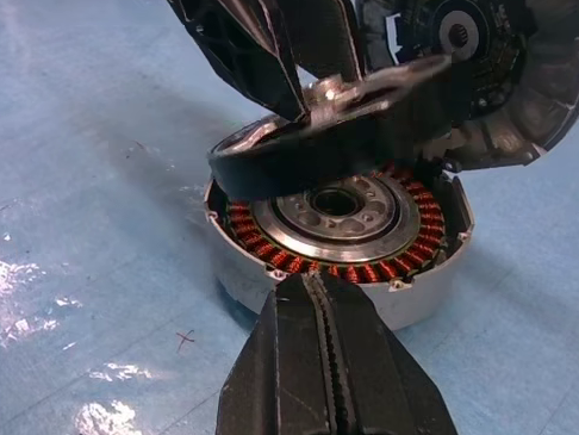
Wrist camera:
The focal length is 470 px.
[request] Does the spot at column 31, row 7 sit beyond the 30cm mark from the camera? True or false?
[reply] True.
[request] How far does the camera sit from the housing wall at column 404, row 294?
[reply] Roughly 14.6cm.
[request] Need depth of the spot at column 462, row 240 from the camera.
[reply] Roughly 15.7cm.
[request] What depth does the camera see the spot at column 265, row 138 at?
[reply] Roughly 12.3cm.
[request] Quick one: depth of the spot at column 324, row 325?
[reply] Roughly 7.6cm.
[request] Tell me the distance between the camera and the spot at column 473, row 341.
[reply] Roughly 16.5cm.
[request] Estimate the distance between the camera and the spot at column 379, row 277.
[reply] Roughly 14.9cm.
